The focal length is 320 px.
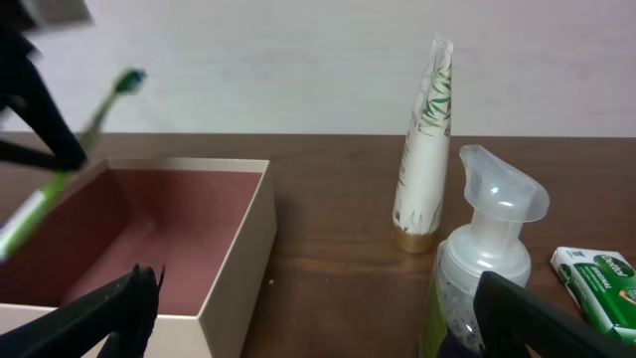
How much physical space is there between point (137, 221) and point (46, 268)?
11.3cm

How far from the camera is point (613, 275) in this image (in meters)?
0.270

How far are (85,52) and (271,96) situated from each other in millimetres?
347

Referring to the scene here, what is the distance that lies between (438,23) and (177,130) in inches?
20.14

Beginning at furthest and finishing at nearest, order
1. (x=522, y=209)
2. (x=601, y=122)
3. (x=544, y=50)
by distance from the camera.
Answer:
(x=601, y=122), (x=544, y=50), (x=522, y=209)

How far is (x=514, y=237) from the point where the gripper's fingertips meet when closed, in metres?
0.111

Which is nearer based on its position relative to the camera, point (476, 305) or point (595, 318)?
point (476, 305)

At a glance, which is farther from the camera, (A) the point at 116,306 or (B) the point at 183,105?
(B) the point at 183,105

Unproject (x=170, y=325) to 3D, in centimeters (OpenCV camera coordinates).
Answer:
(-8.5, 8.7, 18.8)

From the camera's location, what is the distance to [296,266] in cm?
33.1

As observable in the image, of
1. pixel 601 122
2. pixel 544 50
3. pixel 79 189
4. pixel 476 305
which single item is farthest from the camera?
pixel 601 122

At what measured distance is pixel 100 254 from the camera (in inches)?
13.70

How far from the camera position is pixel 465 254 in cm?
16.6

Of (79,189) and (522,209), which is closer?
(522,209)

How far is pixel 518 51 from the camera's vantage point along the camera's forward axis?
50.8 centimetres

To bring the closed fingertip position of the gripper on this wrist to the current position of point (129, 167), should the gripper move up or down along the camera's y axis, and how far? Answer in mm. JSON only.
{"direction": "up", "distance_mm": 46}

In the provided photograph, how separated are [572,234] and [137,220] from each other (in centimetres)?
50.8

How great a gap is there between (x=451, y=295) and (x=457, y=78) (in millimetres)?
467

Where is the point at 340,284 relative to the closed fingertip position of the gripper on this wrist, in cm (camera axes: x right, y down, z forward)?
(2.4, 6.8, 21.3)

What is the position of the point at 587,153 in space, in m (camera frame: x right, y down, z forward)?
(0.444, -0.039, 0.520)

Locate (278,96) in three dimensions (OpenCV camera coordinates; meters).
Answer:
(-0.066, -0.146, 0.585)

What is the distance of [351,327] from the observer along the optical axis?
0.270m

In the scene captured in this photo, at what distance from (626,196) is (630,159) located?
130 mm

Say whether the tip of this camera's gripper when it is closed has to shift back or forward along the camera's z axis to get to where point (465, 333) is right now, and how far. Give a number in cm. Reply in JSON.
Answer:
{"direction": "forward", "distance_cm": 6.7}

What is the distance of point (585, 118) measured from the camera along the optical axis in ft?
1.814

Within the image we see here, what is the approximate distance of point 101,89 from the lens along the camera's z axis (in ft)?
2.016

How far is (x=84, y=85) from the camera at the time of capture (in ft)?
2.013
